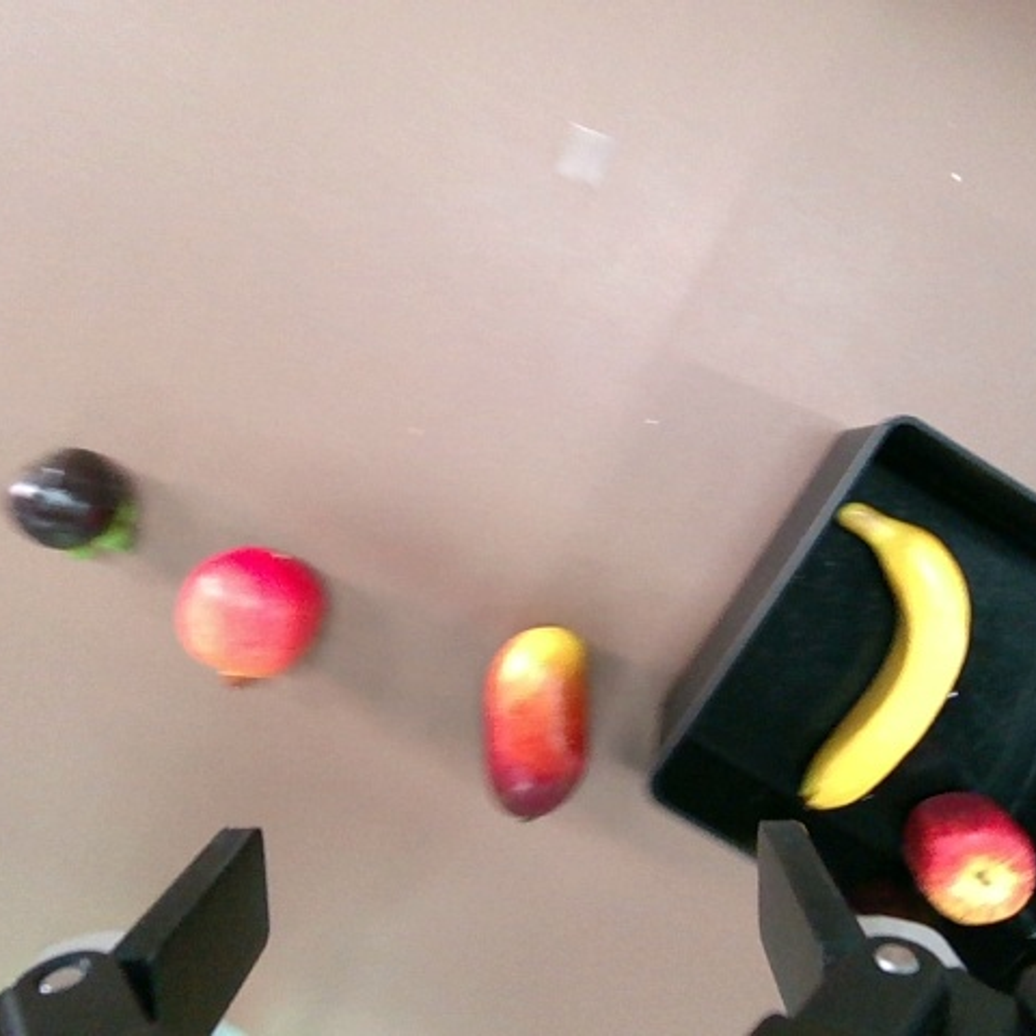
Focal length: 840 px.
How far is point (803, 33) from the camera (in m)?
0.464
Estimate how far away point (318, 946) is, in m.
0.591
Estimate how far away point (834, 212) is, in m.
0.482
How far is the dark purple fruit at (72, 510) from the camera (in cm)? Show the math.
Physical size ≈ 6.1 cm
Edge pixels: (72, 450), (72, 551)
Apparent size = 551 − 450 = 101 px
Distance from the camera = focal length × physical size ÷ apparent size = 840 × 6.1 ÷ 101 = 50.7 cm
